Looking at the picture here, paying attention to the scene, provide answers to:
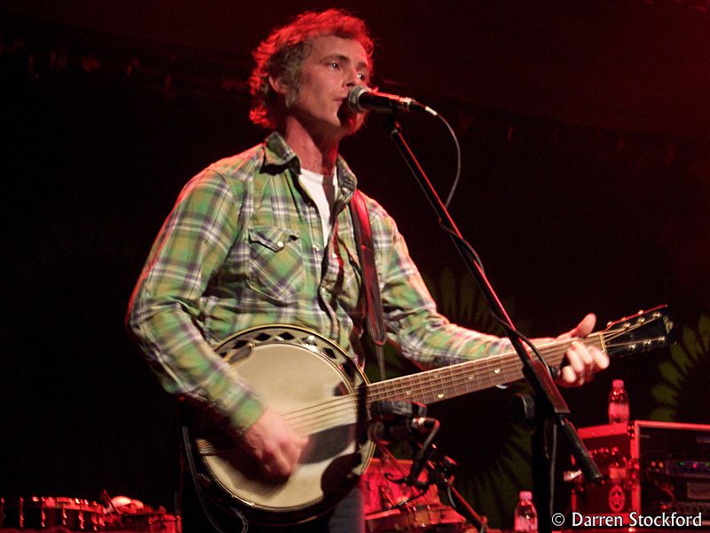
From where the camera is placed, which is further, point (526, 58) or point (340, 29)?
point (526, 58)

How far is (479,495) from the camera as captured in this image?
644 cm

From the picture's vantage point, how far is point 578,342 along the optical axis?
2.73 meters

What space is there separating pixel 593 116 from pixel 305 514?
18.9ft

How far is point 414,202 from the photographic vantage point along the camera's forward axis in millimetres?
6582

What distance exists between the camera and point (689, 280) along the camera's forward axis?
755 cm

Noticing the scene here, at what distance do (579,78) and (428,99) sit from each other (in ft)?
4.25

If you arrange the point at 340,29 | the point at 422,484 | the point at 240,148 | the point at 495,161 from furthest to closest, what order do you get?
1. the point at 495,161
2. the point at 240,148
3. the point at 340,29
4. the point at 422,484

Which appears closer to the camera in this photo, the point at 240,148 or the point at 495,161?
the point at 240,148

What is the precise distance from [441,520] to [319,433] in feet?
8.47

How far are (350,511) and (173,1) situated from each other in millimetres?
4133

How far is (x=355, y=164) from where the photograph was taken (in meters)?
6.38

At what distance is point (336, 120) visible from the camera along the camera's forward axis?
10.2 feet

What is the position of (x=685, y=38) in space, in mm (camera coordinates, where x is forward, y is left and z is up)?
(6402, -2585, 1780)

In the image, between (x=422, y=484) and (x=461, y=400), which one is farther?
(x=461, y=400)

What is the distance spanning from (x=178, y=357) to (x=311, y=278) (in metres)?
0.59

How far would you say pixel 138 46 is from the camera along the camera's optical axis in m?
5.79

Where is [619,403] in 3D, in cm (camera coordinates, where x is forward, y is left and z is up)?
(666, -215, -112)

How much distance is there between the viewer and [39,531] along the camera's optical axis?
431cm

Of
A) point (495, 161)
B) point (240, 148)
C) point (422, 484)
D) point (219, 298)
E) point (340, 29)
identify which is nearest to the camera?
point (422, 484)

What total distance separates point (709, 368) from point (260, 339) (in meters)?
5.92

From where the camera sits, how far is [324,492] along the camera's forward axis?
105 inches

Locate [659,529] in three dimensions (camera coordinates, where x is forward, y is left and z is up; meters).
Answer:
(5.03, -1.87, -1.61)
